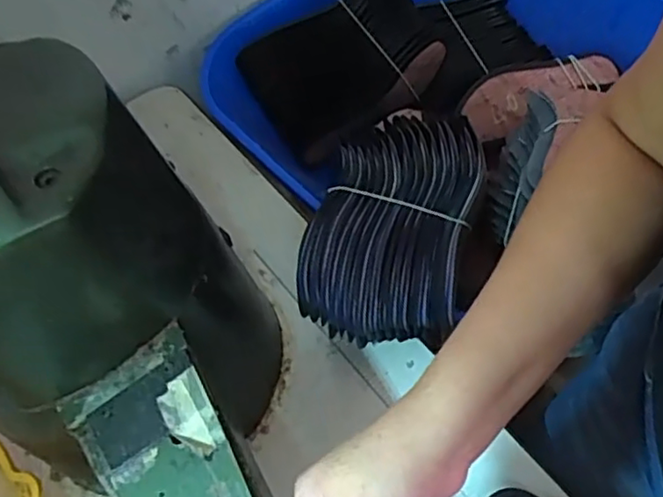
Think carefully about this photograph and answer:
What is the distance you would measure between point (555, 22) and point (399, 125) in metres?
0.407

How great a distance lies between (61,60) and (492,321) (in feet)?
0.957

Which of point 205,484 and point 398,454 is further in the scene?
point 205,484

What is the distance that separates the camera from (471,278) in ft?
2.236

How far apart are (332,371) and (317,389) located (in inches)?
0.93

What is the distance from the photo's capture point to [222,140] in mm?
790

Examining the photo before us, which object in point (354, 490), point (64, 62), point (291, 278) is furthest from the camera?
point (291, 278)

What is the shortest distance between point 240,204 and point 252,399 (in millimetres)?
234

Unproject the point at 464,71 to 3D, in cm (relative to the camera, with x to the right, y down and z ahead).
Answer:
(18.8, -24.8, 89.2)

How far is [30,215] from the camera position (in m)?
0.347

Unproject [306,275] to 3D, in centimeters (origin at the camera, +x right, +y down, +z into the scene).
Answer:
(-2.1, 2.3, 56.8)

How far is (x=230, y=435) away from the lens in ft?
1.334

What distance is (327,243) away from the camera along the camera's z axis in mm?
586

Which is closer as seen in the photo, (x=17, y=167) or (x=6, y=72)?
(x=17, y=167)

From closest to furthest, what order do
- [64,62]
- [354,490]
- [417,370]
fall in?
[354,490] < [64,62] < [417,370]

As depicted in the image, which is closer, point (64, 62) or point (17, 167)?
point (17, 167)

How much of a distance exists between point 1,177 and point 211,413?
0.572ft

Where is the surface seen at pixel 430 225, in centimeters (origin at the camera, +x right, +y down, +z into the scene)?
(9.2, -2.1, 58.9)

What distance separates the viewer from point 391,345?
59.6 cm

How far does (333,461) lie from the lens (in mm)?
334

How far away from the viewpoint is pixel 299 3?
35.28 inches

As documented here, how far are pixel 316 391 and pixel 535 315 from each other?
11.57 inches

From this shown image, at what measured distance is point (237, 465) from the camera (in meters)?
0.385
